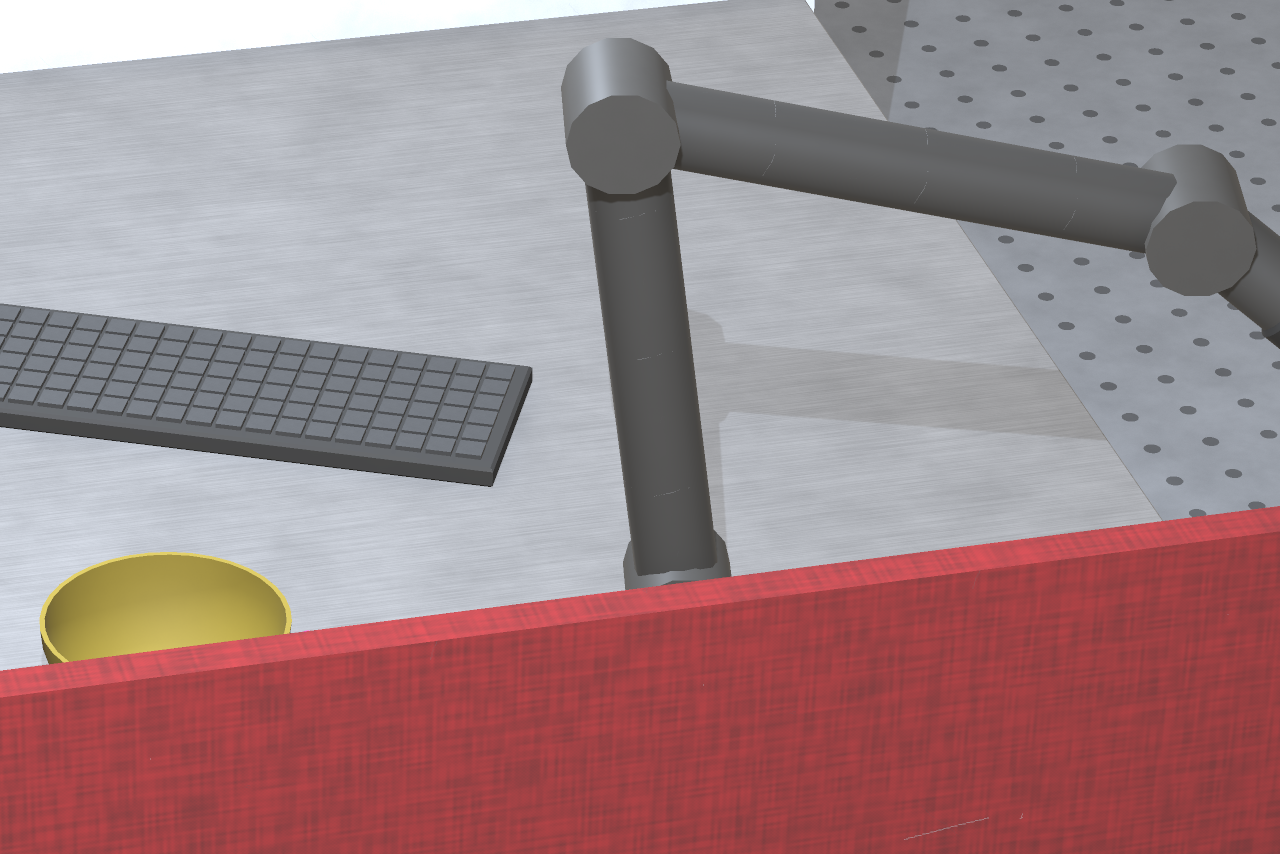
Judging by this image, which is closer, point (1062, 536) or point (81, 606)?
point (1062, 536)

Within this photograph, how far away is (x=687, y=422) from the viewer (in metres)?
3.043

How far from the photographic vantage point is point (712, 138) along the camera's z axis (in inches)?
116.28

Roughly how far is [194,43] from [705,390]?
0.567 m

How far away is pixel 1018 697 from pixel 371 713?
30.0 centimetres

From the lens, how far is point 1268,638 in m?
2.506

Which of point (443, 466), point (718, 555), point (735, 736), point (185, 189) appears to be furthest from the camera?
point (185, 189)

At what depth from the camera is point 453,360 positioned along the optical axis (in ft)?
11.574

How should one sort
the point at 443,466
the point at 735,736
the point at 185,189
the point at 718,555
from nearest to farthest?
the point at 735,736 → the point at 718,555 → the point at 443,466 → the point at 185,189

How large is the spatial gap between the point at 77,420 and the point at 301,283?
24.0cm

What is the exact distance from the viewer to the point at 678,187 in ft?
12.367

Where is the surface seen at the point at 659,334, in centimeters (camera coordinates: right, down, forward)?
(1.1, -5.0, 300.7)

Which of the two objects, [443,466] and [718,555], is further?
[443,466]

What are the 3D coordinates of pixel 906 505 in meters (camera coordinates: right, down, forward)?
(0.164, 0.048, 3.430)

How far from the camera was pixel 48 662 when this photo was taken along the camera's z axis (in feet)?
10.349

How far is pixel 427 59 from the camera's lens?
3.917 m

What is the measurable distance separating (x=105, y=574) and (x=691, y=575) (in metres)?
0.367

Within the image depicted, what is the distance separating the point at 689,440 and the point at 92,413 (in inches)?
21.81

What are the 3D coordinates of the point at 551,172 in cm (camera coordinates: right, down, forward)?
(-6.0, -17.3, 378.1)

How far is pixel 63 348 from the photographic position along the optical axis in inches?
138.96

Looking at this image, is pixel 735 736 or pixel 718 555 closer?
pixel 735 736

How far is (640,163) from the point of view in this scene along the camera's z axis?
9.643 ft

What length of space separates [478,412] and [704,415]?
0.483 feet
